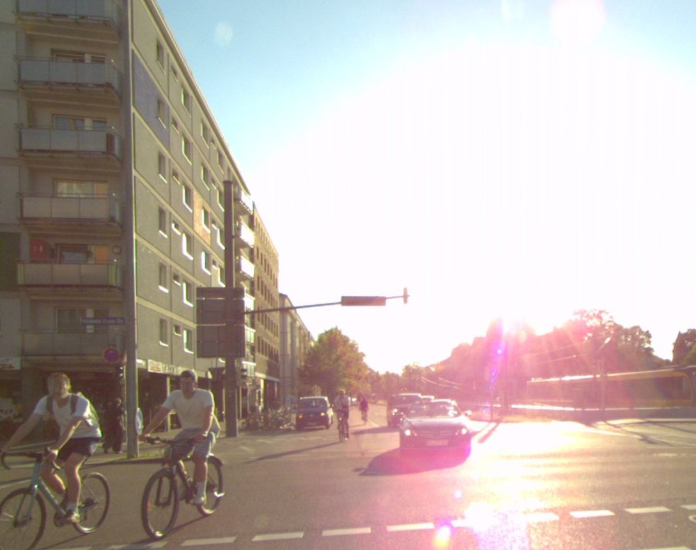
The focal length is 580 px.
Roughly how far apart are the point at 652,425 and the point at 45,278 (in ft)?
85.9

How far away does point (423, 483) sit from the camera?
995 cm

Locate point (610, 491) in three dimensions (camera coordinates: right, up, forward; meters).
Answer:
(3.99, -3.23, 7.85)

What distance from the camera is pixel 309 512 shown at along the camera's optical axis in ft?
26.3

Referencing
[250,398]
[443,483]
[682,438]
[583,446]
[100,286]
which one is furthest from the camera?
[250,398]

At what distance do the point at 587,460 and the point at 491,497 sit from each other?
16.7 feet

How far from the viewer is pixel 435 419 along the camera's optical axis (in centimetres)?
1452

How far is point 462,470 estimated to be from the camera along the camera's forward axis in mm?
11213

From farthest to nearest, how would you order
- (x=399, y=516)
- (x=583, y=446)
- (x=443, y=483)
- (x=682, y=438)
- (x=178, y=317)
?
(x=178, y=317) → (x=682, y=438) → (x=583, y=446) → (x=443, y=483) → (x=399, y=516)

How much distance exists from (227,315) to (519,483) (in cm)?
2082

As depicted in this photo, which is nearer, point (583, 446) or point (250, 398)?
point (583, 446)

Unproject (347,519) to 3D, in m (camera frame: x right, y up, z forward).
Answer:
(0.01, -3.17, 7.42)

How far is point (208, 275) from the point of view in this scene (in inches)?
1658

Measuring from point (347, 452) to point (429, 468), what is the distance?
528 cm

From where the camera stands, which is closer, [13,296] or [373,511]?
[373,511]

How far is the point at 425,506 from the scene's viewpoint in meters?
7.77

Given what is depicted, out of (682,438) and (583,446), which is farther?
(682,438)

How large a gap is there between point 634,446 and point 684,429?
22.9 feet

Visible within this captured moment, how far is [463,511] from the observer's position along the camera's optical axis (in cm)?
726

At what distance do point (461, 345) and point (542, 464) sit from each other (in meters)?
35.6

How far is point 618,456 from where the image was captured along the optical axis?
12.3 metres

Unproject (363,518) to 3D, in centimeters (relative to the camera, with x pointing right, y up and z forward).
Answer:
(22, -315, 737)

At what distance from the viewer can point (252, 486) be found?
34.9ft
